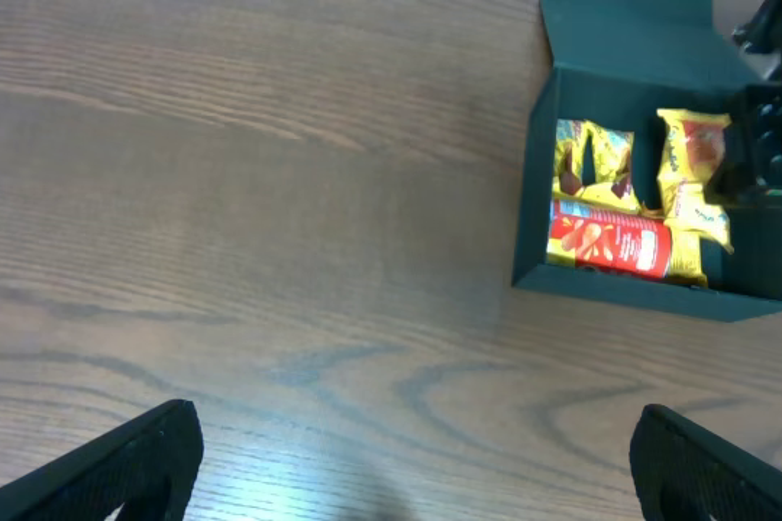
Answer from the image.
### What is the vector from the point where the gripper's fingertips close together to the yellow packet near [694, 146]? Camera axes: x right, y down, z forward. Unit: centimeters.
23.5, -12.9, 29.4

